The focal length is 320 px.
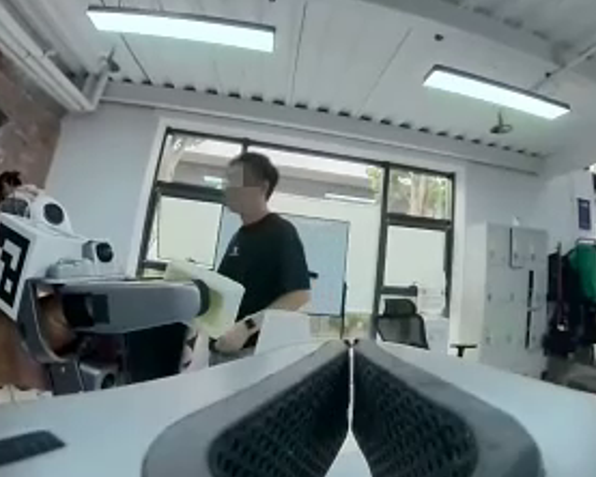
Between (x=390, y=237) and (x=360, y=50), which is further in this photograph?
(x=390, y=237)

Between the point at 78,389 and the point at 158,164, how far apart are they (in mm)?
3644

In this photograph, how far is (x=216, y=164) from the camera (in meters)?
3.600

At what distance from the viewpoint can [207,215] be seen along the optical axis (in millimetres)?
3615

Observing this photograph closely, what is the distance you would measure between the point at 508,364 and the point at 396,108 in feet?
9.680

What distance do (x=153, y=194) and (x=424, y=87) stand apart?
118.02 inches

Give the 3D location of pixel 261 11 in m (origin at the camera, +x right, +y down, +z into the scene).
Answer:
(-0.294, -1.526, 1.906)

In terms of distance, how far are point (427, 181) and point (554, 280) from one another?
192.2 centimetres

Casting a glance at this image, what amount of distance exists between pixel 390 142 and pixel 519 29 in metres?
1.926

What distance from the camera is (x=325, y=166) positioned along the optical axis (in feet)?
12.128

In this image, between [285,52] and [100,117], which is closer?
[285,52]

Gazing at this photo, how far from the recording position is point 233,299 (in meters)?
0.221

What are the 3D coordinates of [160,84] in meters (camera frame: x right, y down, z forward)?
(-1.521, -1.589, 3.177)

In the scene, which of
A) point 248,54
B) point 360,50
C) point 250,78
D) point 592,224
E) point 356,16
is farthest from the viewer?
point 592,224

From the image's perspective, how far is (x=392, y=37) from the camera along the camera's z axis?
1.954 m

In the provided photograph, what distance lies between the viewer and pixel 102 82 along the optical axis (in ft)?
9.947

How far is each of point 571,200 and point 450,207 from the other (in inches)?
76.09

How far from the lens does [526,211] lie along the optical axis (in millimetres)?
3581

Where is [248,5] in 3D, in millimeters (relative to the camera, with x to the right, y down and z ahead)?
(-379, -1537, 1853)

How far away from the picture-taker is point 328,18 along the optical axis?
1.878m

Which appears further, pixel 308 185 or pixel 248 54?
pixel 308 185

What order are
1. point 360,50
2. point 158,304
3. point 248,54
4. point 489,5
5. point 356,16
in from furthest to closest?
1. point 248,54
2. point 360,50
3. point 356,16
4. point 489,5
5. point 158,304

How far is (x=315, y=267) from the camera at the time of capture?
3030 mm
